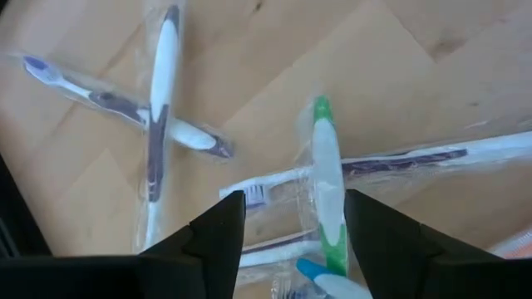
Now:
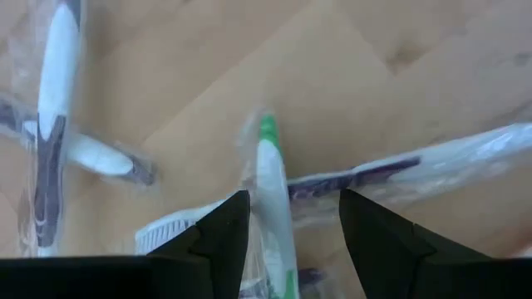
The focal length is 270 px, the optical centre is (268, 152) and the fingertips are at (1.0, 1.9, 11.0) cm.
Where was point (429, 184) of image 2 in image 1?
[473, 167]
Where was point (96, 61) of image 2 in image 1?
[189, 61]
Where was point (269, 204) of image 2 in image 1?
[324, 173]
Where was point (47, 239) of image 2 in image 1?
[156, 195]
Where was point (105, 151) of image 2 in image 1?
[195, 131]
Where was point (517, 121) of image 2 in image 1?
out of view
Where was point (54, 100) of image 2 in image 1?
[161, 93]
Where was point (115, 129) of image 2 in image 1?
[203, 114]
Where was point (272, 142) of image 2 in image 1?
[327, 120]
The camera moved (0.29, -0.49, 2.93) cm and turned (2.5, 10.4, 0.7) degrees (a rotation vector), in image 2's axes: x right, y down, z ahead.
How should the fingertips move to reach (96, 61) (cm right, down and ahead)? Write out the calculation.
Same point in image 1: (189, 61)
Lens distortion: small
Corrected for the turn = (189, 61) rotated by (-2.5, -10.4, -0.7) degrees = (133, 69)
Disparity in x = 133 - 96 = 37 px
Pixels from centre = 133 - 268 = -135 px
Depth = (focal length * move right - pixels from centre * move ahead) / disparity = (270 * 0.29 - (-135) * 2.93) / 37 = (78.3 - (-395.55)) / 37 = 473.85 / 37 = 12.8 cm
Right of the camera = (x - centre x) * depth / focal length = (96 - 268) * 12.8 / 270 = -8.2 cm
Down from the camera = (y - centre y) * depth / focal length = (61 - 152) * 12.8 / 270 = -4.3 cm
Offset = (right, down, depth) - fingertips = (-8.2, -4.3, 12.8) - (1.0, 1.9, 11.0) = (-9.2, -6.2, 1.8) cm
If I closed now, would that point be between the fingertips? no
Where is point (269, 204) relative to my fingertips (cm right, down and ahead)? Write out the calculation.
Same point in image 1: (324, 173)
Lens distortion: small
Corrected for the turn = (324, 173) rotated by (-2.5, -10.4, -0.7) degrees = (275, 184)
Disparity in y = 184 - 204 = -20 px
Pixels from centre = 184 - 152 = 32 px
Depth = (focal length * move down - pixels from centre * move ahead) / disparity = (270 * (-0.49) - 32 * 2.93) / (-20) = (-132.3 - 93.76) / (-20) = -226.06 / (-20) = 11.3 cm
Right of the camera = (x - centre x) * depth / focal length = (269 - 268) * 11.3 / 270 = 0.0 cm
Down from the camera = (y - centre y) * depth / focal length = (204 - 152) * 11.3 / 270 = 2.2 cm
Offset = (right, down, depth) - fingertips = (0.0, 2.2, 11.3) - (1.0, 1.9, 11.0) = (-1.0, 0.3, 0.3) cm
If I closed now, would that point be between the fingertips? yes
